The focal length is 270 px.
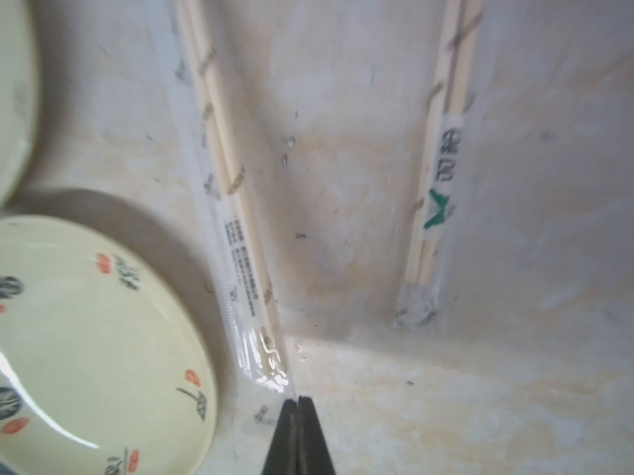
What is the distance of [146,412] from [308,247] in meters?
0.120

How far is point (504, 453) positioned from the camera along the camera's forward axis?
0.421ft

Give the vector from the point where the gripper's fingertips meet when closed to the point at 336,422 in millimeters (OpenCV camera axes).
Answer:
(15, 32, 39)

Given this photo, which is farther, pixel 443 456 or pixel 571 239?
pixel 443 456

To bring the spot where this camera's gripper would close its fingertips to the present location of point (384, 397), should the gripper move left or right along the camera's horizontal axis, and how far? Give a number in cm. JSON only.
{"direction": "right", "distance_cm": 3.8}

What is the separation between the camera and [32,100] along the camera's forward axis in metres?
0.096

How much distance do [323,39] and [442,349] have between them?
0.126 meters

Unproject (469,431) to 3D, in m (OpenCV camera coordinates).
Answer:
(0.072, 0.086, 0.127)

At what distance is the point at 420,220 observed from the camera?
109 mm

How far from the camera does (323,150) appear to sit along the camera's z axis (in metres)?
0.106

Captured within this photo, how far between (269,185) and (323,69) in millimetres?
44

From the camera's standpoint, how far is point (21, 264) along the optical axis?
4.52 inches

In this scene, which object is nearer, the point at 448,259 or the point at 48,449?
the point at 448,259

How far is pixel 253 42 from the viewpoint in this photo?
3.94 inches

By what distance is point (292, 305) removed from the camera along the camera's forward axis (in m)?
0.121

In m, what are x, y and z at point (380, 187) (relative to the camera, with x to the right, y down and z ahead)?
(0.024, -0.018, 0.108)

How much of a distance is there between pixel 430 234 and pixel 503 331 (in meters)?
0.051

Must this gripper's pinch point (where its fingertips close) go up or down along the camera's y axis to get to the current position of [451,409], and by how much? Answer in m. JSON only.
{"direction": "down", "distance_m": 0.020}

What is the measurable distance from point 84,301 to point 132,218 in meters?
0.047

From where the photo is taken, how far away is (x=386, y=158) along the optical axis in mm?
105

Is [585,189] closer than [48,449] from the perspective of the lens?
Yes

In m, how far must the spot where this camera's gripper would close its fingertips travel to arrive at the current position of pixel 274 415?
0.054

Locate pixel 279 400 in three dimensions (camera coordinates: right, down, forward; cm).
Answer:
(-1.9, 7.8, 13.1)

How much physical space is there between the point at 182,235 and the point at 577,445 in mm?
200

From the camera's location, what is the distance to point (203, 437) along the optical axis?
0.400 feet
